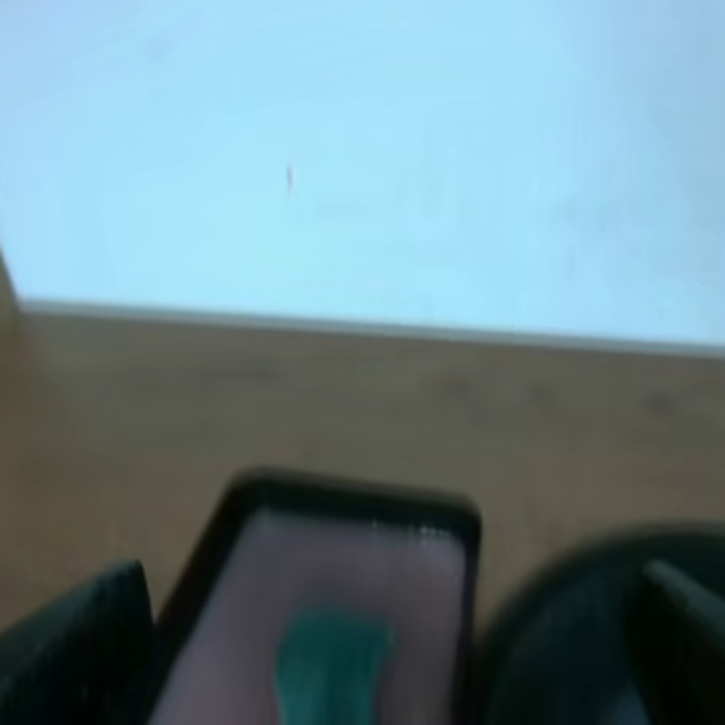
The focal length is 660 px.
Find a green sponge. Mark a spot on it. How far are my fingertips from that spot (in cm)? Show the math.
Where the fingertips would meet: at (382, 595), depth ≈ 9.5 cm
Green sponge: at (337, 643), depth ≈ 38.8 cm
Forward = object depth - fingertip depth = 38.8 - 9.5 = 29.3 cm
Right of the fingertips ≈ -3.0 cm
Down from the fingertips ≈ 13.3 cm
Straight-line distance = √(forward² + right² + down²) = √(29.3² + (-3.0)² + 13.3²) = 32.3 cm
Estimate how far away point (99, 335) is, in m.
0.72
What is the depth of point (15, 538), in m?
0.49
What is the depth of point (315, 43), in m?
0.56
